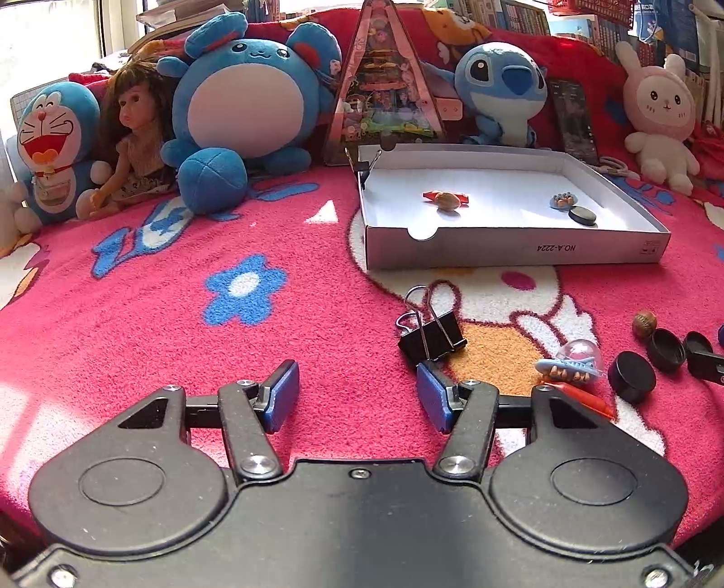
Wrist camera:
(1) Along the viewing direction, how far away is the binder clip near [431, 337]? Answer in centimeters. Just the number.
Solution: 17.1
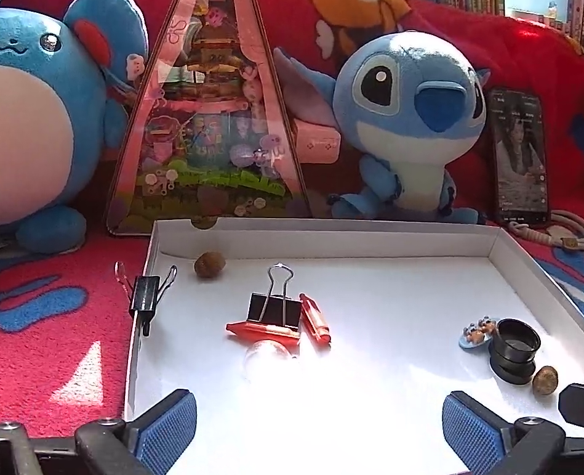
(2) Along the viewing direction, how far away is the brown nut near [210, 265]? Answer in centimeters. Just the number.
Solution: 32.6
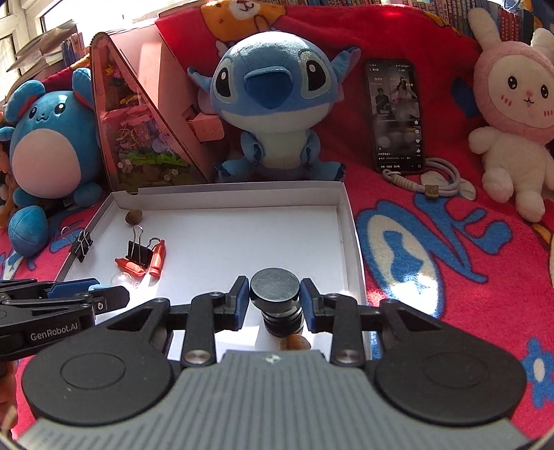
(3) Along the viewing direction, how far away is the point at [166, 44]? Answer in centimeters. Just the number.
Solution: 28.4
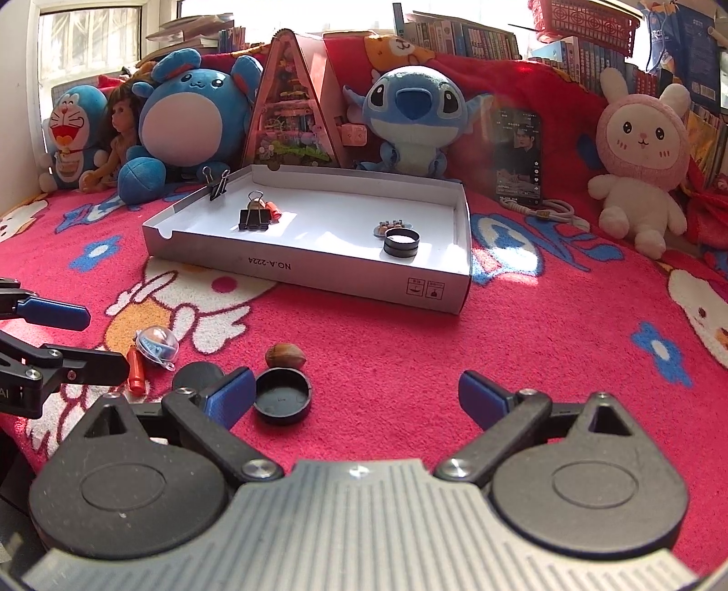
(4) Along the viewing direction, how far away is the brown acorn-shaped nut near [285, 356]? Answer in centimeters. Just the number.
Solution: 18.6
